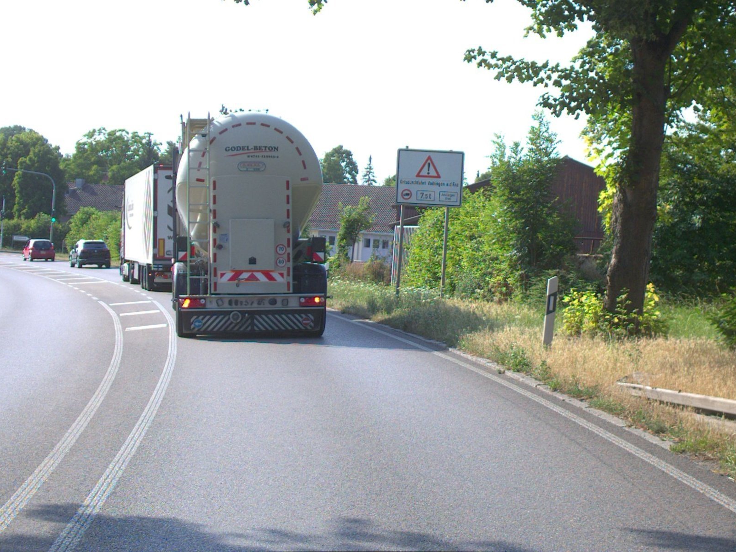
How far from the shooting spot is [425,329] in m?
27.9

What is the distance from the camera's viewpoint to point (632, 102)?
20.7m

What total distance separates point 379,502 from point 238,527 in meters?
1.07

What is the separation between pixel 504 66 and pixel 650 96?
1.95 m

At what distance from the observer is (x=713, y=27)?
67.9 feet

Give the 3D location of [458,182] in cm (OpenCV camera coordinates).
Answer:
(203, -208, 3530)

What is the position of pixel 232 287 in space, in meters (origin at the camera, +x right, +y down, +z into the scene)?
(-2.22, 0.19, 25.75)

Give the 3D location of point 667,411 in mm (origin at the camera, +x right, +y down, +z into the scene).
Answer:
(2642, 1193, 13916)

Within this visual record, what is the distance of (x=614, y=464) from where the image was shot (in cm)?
1144

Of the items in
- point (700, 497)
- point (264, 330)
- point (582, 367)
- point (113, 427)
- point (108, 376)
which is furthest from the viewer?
point (264, 330)

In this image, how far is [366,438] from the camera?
1250 cm

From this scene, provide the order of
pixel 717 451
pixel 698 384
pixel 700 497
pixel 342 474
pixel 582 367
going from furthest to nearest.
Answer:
pixel 582 367 → pixel 698 384 → pixel 717 451 → pixel 342 474 → pixel 700 497

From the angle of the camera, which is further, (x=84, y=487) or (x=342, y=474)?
(x=342, y=474)

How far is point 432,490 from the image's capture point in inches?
394

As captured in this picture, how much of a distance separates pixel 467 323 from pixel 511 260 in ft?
40.2

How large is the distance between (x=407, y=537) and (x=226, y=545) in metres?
0.96

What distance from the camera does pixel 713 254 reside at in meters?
32.4

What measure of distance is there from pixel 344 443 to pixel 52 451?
227cm

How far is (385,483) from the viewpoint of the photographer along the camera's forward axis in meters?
10.3

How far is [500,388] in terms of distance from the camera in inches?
679

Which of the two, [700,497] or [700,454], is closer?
[700,497]

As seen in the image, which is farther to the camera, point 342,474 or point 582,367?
point 582,367

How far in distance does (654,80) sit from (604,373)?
532 cm
